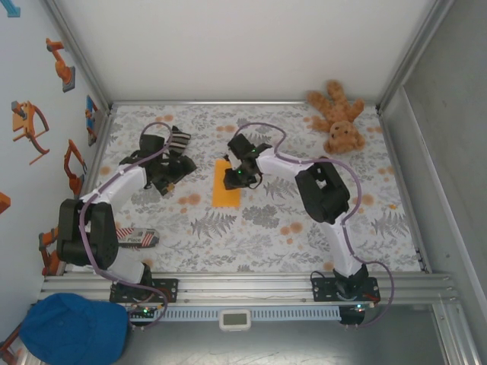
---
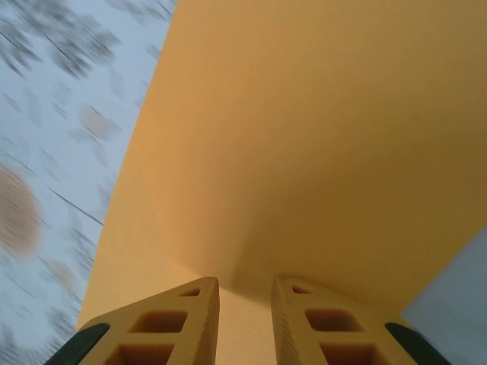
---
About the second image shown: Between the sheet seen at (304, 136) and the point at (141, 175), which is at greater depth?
point at (141, 175)
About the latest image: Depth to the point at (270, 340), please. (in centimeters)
10
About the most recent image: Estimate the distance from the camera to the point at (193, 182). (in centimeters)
10
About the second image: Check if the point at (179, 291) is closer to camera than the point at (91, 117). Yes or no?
yes
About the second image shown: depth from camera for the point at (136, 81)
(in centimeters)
10
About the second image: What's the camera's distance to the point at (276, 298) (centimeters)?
8
